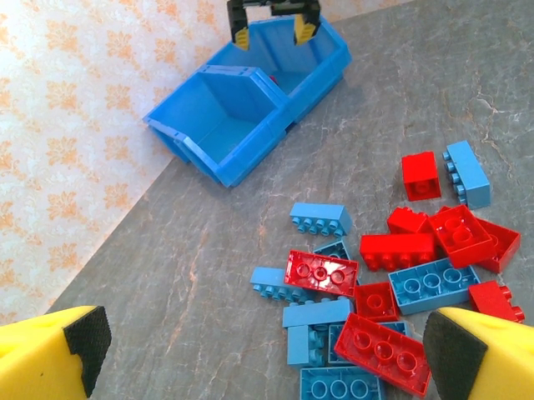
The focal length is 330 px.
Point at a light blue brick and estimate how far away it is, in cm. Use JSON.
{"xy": [268, 279], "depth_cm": 34.0}
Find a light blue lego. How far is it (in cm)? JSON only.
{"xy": [429, 287], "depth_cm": 26.7}
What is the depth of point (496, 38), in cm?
44.9
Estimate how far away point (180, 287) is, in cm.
44.2
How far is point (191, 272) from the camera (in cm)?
45.0
